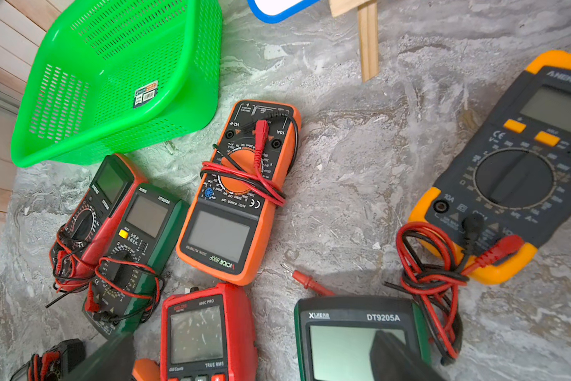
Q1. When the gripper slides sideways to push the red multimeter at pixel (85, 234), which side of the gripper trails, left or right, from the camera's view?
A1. Right.

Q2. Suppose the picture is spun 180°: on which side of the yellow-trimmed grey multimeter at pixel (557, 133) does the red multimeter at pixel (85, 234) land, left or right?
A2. Right.

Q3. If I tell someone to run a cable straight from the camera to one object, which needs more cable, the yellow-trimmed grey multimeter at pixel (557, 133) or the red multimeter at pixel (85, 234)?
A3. The red multimeter.

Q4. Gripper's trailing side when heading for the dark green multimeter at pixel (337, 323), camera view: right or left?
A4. Left.

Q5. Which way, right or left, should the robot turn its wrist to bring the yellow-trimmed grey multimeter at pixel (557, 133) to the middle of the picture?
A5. Right.

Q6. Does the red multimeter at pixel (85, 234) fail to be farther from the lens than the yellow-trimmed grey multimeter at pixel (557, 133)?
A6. No.

